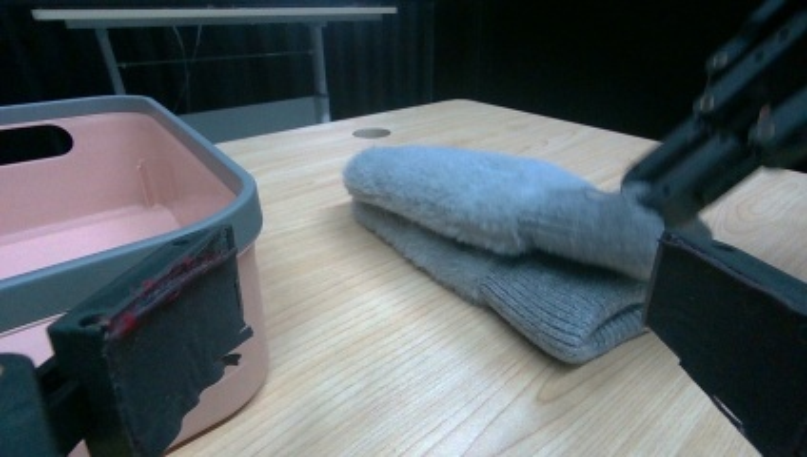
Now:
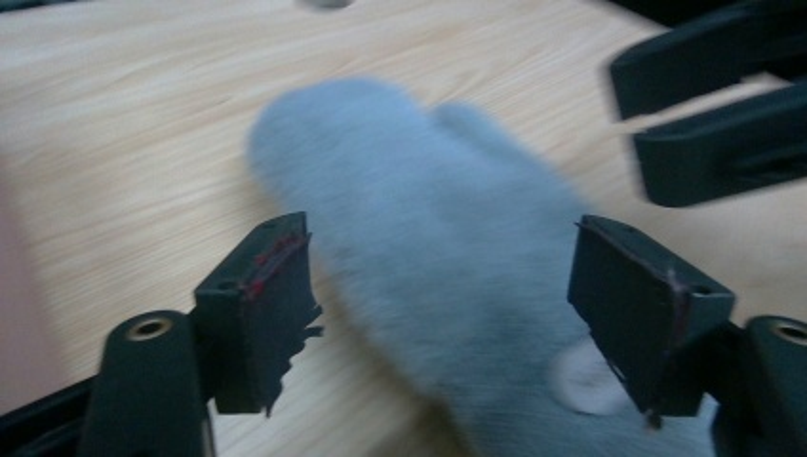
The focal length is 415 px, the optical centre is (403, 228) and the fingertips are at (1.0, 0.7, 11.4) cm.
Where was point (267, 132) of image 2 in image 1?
[365, 160]
